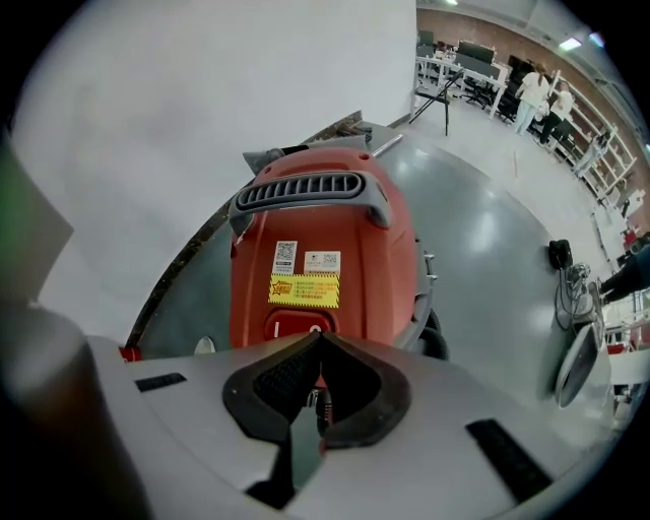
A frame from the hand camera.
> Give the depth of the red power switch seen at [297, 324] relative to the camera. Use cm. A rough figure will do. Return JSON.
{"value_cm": 12}
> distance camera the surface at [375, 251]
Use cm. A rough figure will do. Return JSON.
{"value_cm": 12}
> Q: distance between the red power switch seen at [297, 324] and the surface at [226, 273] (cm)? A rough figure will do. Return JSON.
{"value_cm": 67}
